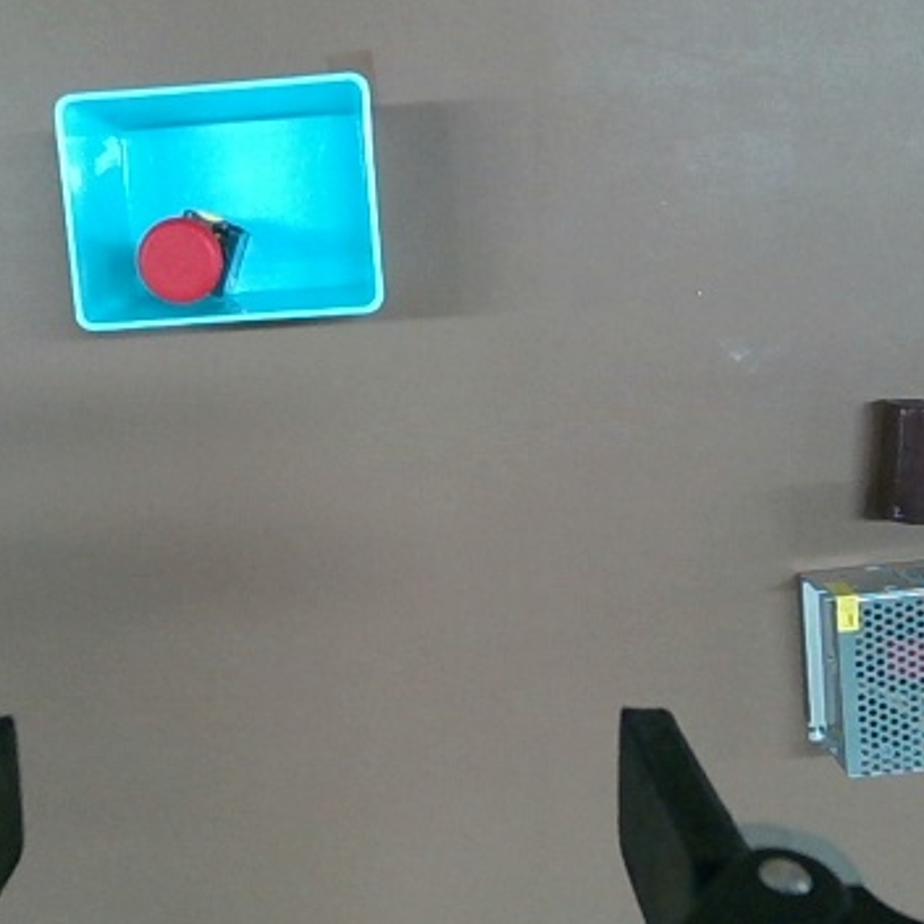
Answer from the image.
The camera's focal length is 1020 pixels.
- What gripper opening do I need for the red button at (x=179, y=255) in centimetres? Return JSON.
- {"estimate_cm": 4.0}
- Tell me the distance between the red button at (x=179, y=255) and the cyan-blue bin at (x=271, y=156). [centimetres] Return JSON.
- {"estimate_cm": 9.7}
